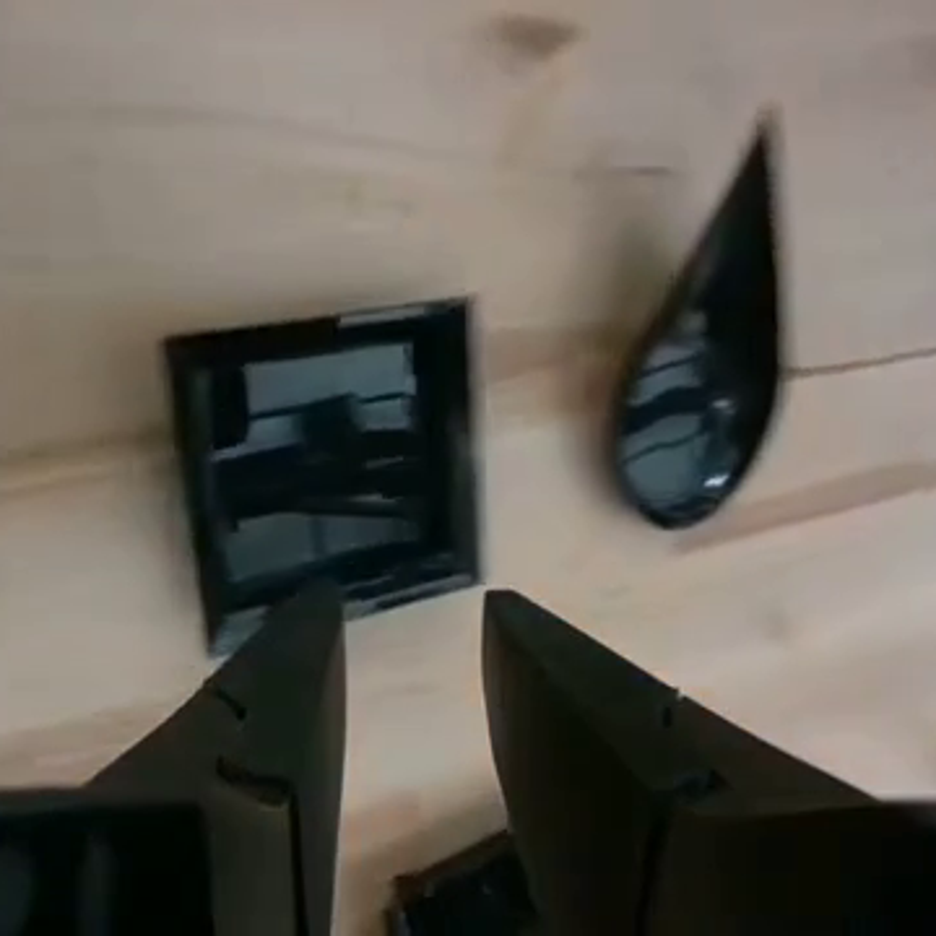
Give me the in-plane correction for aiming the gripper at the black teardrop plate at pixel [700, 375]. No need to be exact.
7cm right, 1cm up
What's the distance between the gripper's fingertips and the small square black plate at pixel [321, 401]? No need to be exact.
6cm
